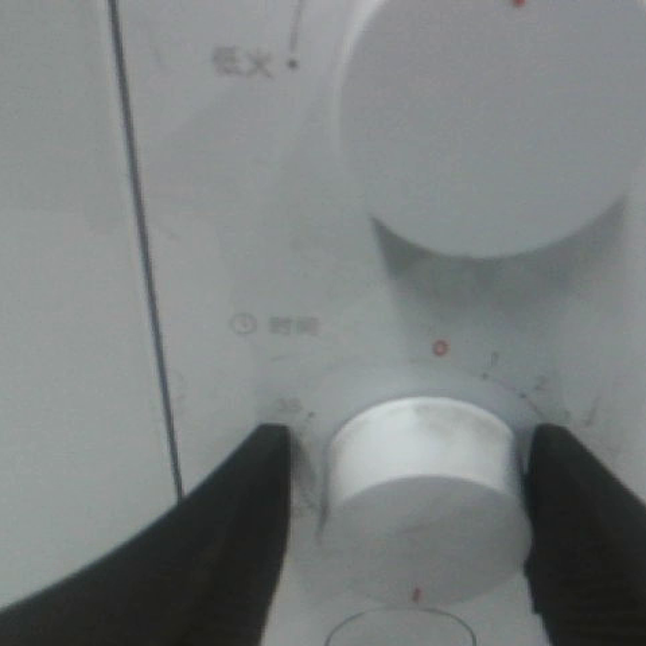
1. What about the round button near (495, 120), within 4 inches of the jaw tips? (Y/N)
Y.
